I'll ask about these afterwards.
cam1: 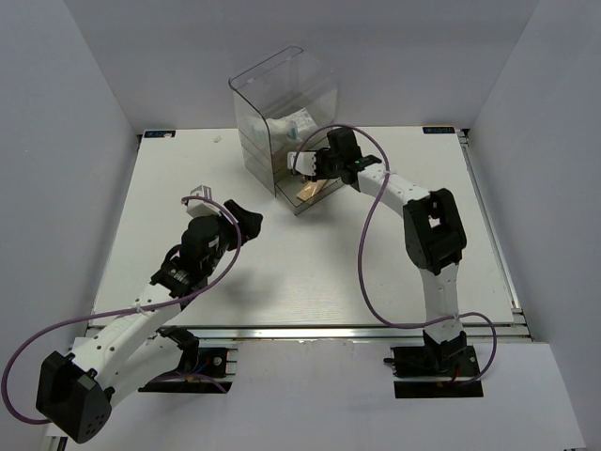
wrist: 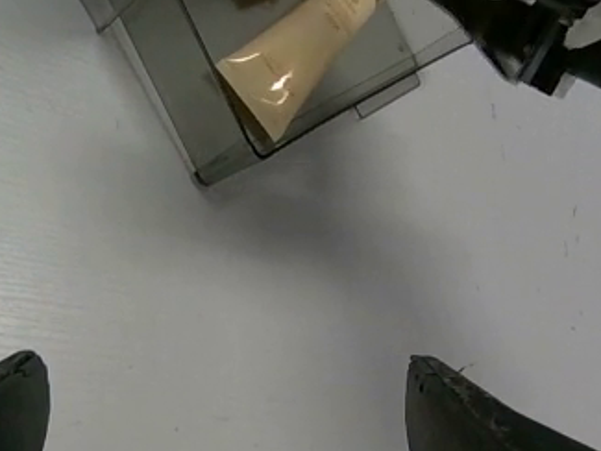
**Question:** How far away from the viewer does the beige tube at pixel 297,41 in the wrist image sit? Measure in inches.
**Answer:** 16.8

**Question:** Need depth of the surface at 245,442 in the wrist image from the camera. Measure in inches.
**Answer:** 14.2

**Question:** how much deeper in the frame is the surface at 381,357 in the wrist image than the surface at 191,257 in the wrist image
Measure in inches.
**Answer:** 2.9

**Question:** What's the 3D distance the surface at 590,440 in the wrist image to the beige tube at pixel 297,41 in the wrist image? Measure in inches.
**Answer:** 15.5

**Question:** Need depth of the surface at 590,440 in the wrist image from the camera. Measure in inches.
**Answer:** 22.8

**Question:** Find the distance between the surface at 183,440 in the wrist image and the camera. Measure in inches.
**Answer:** 13.3

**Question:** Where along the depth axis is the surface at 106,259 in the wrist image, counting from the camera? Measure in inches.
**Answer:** 13.3

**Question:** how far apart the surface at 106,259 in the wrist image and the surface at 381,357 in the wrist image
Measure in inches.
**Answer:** 7.5

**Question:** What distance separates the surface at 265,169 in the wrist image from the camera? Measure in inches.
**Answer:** 16.6

